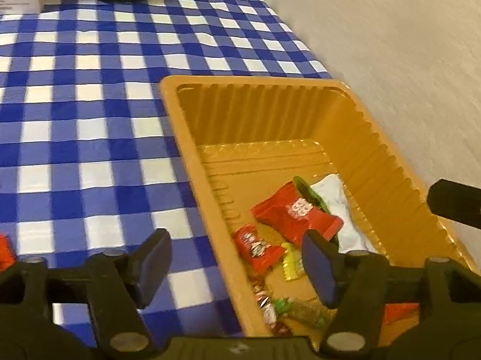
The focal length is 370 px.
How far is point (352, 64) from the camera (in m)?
0.51
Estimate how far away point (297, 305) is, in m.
0.26
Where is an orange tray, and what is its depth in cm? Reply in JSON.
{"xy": [246, 134], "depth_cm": 37.8}
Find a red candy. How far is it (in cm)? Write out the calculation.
Pixel: (287, 212)
Edges: (283, 235), (308, 202)
Span in pixels = sqrt((308 - 283)**2 + (235 - 202)**2) = 41 px
Physical span ~ 3.5 cm
Distance = focal length * physical span / span in pixels = 370 * 3.5 / 41 = 31.6 cm
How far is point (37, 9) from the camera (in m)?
0.44
